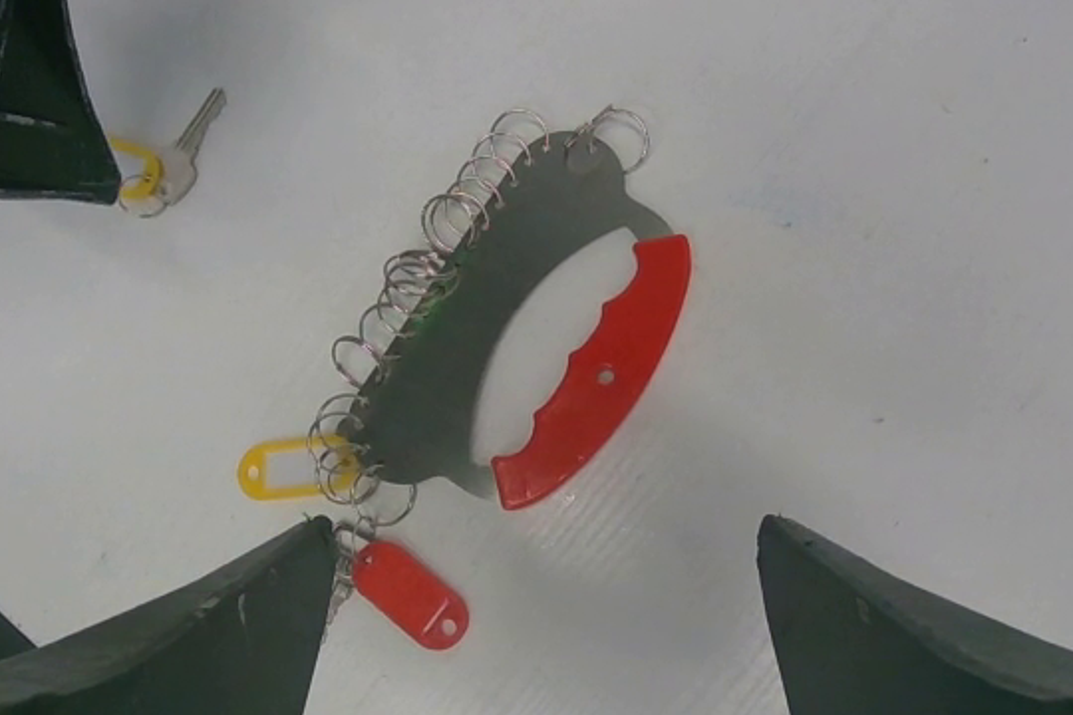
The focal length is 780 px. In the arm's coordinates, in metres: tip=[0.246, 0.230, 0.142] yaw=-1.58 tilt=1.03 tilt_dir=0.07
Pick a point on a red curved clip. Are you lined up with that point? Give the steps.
Red curved clip: at (613, 368)
Spot straight below the gripper: (597, 548)
Gap right in the picture ~ 0.006 m
Gap up in the picture ~ 0.065 m
Picture right, in the arm's axes = (cos(yaw), sin(yaw)) = (cos(-1.58), sin(-1.58)) = (-0.009, -1.000)
Picture up, in the arm's axes = (-sin(yaw), cos(yaw)) = (1.000, -0.009)
Move = gap right * picture right + gap up * picture up = 0.006 * (-0.009, -1.000) + 0.065 * (1.000, -0.009) = (0.065, -0.007) m
New position = tip + move = (0.246, 0.230) + (0.065, -0.007) = (0.311, 0.223) m
Length of the move = sqrt(0.065**2 + (-0.007)**2) = 0.065 m
Lined up (within 0.02 m)? 0.065 >= 0.02, so no
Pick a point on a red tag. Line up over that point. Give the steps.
Red tag: at (392, 576)
Spot straight below the gripper: (597, 548)
Gap right in the picture ~ -0.075 m
Gap up in the picture ~ -0.010 m
Picture right, in the arm's axes = (cos(yaw), sin(yaw)) = (cos(-1.58), sin(-1.58)) = (-0.009, -1.000)
Picture up, in the arm's axes = (-sin(yaw), cos(yaw)) = (1.000, -0.009)
Move = gap right * picture right + gap up * picture up = -0.075 * (-0.009, -1.000) + (-0.010) * (1.000, -0.009) = (-0.009, 0.075) m
New position = tip + move = (0.246, 0.230) + (-0.009, 0.075) = (0.237, 0.305) m
Length of the move = sqrt((-0.009)**2 + 0.075**2) = 0.076 m
Lined up before the move (within 0.02 m)? 0.076 >= 0.02, so no
